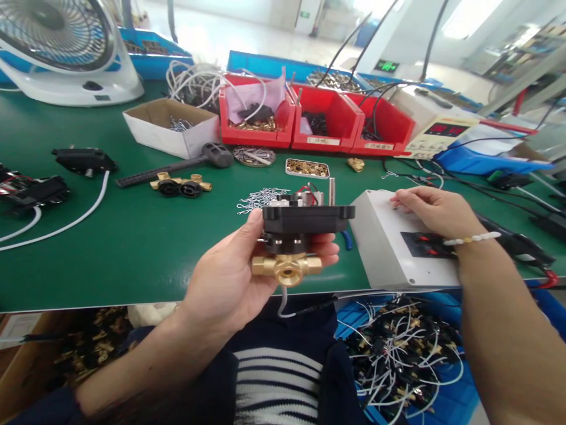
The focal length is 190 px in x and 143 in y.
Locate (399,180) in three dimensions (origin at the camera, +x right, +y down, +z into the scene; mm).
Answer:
(297, -107, 501)

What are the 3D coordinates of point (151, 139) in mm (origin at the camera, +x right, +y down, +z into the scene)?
(-262, -193, 366)

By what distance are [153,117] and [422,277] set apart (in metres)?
0.607

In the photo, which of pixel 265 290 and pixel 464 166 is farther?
pixel 464 166

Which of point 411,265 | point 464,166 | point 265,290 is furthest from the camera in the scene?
point 464,166

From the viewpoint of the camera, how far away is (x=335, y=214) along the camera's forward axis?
0.107m

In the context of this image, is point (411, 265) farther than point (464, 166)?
No

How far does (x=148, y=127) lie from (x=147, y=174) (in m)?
0.122

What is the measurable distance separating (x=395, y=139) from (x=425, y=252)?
0.445 m

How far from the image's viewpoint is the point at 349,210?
10.8 centimetres

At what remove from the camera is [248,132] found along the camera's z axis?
0.422 metres

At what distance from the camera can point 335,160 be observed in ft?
1.685

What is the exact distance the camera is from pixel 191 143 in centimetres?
36.9

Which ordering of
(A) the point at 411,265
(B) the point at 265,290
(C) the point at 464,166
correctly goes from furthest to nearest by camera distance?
(C) the point at 464,166 > (A) the point at 411,265 > (B) the point at 265,290

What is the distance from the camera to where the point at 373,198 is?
0.319 metres

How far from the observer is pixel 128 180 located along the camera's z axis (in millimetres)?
305

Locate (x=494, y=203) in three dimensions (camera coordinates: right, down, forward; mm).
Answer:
(559, -30, 526)

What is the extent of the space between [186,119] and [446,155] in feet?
2.325

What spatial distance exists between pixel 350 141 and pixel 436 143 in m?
0.245

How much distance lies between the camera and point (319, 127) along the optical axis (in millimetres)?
593

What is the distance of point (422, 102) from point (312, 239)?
636mm

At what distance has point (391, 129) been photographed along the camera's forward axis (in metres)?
0.546
